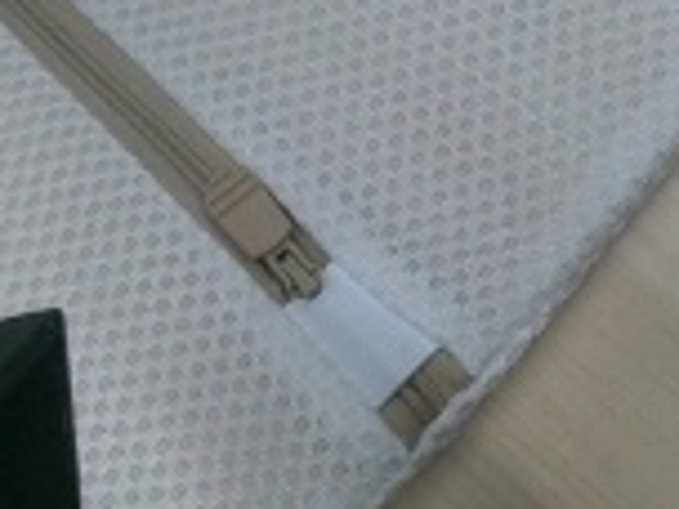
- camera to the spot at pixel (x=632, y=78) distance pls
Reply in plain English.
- That's 7 inches.
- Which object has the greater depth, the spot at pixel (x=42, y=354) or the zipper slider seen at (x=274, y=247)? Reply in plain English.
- The farther one is the zipper slider seen at (x=274, y=247).
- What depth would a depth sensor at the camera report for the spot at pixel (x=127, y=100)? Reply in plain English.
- Estimated at 7 inches.
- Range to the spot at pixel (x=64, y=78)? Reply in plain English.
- 8 inches.
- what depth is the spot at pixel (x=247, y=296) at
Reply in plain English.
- That's 7 inches.
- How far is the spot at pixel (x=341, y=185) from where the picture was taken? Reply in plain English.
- It's 7 inches away.
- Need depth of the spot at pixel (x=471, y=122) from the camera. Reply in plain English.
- Somewhere near 7 inches.
